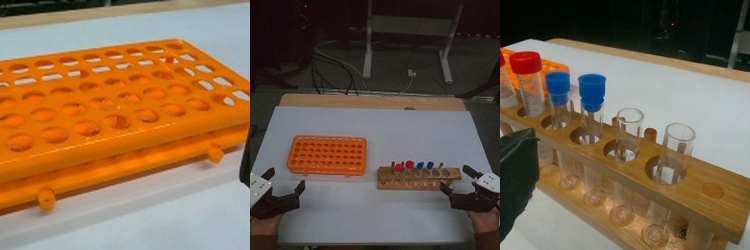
How much distance separates the camera from the orange tube rack seen at (97, 110)?

22.7 cm

Where along the depth axis is the point at (237, 60), counting from the camera?

43.7 cm

Compare the depth of the point at (192, 189) and the point at (233, 30); which is closer to the camera?

the point at (192, 189)

How far does the camera sit from the point at (35, 132)?

19.9 cm

Work out how far the point at (82, 236) is from the camera's viewpoint.

20.2 cm

From the camera, how far is the point at (88, 186)?

23.3 cm

